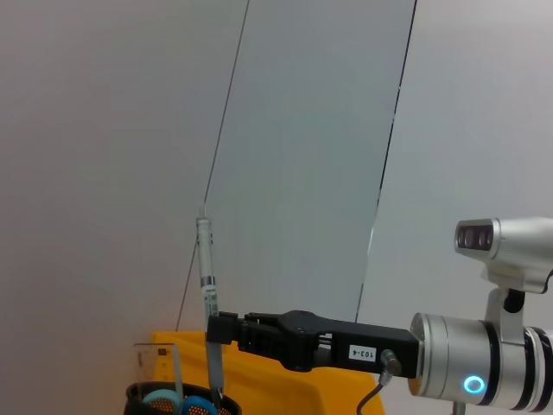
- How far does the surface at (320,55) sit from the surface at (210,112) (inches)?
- 9 inches
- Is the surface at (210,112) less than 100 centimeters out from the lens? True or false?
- True
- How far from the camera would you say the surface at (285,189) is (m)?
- 0.71 meters
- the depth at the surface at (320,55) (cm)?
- 74 centimeters
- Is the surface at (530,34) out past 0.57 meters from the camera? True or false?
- True
